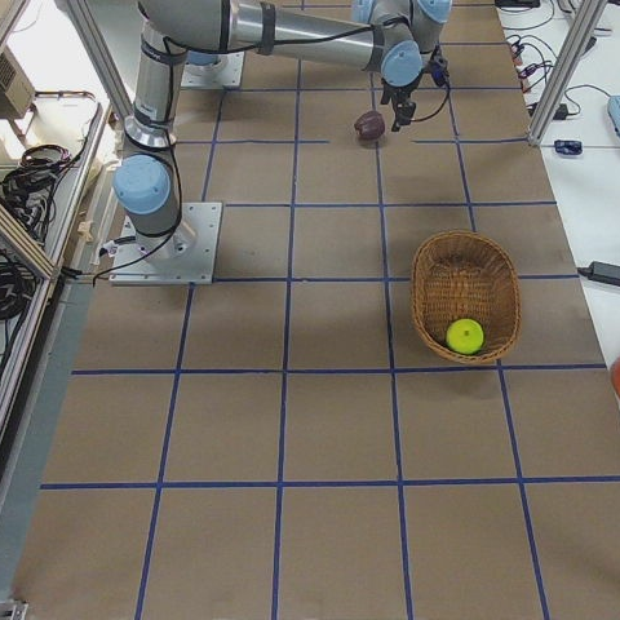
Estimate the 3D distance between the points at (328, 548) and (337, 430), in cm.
22.0
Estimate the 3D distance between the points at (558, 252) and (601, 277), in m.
0.149
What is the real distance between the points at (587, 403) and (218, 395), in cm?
79.3
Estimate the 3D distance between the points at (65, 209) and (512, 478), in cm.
212.7
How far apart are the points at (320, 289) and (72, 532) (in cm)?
71.0
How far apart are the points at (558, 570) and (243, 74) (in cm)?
159.0
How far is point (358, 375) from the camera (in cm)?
105.9
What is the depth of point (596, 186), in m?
1.434
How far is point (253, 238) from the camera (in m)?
1.252
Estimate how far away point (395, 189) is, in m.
1.331
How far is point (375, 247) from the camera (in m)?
1.231
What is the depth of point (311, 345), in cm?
109.6
